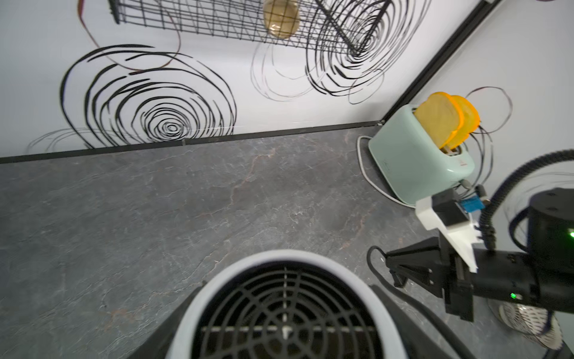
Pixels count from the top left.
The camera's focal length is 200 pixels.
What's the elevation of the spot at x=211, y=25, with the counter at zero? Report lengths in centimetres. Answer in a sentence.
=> It's 22.5 centimeters up.
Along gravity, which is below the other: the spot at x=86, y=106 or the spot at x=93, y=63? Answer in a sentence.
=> It's the spot at x=86, y=106.
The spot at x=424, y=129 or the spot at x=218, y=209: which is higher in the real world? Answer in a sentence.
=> The spot at x=424, y=129 is higher.
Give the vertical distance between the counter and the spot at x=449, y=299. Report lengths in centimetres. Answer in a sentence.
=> Its height is 17.9 centimeters.
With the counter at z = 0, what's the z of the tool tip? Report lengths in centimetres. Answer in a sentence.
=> I'd estimate 30.2 centimeters.
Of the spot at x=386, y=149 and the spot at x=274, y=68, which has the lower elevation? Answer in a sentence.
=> The spot at x=386, y=149 is lower.
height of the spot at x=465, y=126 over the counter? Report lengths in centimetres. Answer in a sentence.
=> Its height is 22.3 centimeters.
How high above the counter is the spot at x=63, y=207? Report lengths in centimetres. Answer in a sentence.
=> Its height is 0.0 centimeters.
